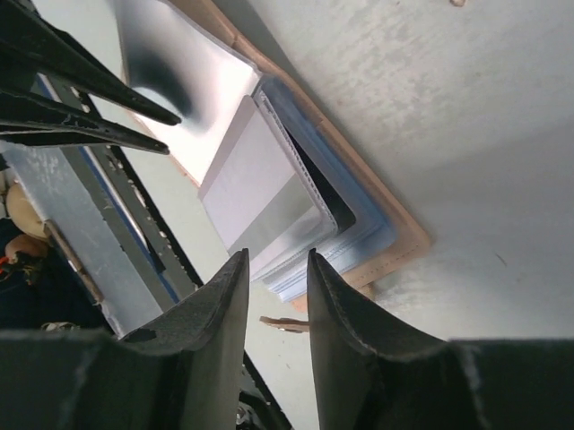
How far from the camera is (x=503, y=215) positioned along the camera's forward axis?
0.110 metres

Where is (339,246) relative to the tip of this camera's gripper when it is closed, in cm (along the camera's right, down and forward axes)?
(2.5, -0.4, 0.4)

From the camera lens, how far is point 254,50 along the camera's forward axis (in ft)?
0.463

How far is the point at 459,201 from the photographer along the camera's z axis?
0.384 ft

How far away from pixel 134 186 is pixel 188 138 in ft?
0.411

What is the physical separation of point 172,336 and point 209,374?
0.013 metres

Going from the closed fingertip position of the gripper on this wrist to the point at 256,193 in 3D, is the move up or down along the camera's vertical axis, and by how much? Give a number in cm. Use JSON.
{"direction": "up", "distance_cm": 2.6}

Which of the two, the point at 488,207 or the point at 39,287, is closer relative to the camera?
the point at 488,207

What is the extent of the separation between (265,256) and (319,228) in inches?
1.65

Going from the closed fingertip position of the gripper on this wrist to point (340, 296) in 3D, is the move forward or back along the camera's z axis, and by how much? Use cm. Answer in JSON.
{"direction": "back", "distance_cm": 5.2}

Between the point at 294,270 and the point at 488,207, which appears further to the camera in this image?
the point at 294,270

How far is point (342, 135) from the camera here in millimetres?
136

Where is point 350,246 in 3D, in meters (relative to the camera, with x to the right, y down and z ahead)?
(0.024, 0.012, 0.151)

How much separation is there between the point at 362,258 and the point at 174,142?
123 mm

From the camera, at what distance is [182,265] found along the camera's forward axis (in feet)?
1.015

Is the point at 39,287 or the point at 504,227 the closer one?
the point at 504,227

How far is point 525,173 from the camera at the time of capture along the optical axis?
101 mm

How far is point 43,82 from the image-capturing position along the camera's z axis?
0.329 m

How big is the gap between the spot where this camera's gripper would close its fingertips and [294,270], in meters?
0.027

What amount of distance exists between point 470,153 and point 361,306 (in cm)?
5.4

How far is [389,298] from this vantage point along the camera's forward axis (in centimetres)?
16.0

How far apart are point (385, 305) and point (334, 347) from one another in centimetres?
9.1

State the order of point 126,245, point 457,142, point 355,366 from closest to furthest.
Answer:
point 355,366, point 457,142, point 126,245

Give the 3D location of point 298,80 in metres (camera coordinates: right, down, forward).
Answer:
(0.004, -0.048, 0.138)

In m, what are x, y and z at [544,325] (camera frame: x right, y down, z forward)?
(0.078, 0.034, 0.117)

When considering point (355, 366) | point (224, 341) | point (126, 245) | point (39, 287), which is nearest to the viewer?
point (355, 366)

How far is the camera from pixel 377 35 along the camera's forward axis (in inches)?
4.33
